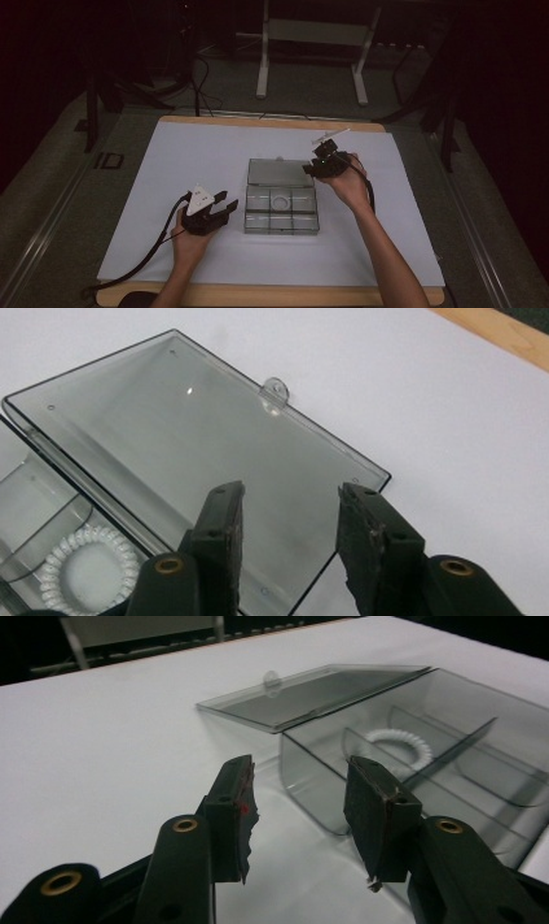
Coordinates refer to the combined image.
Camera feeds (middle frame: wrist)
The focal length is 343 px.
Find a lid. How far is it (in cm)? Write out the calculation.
Pixel: (184, 442)
Edges: (139, 517), (257, 385)
Size in pixels = √((257 - 139)² + (517 - 385)²) = 177 px
Actual size ≈ 11.6 cm
Distance = focal length · actual size / size in pixels = 343 · 11.6 / 177 = 22.5 cm
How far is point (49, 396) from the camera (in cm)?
22.8
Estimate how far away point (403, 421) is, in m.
0.223
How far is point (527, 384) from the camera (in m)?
0.234
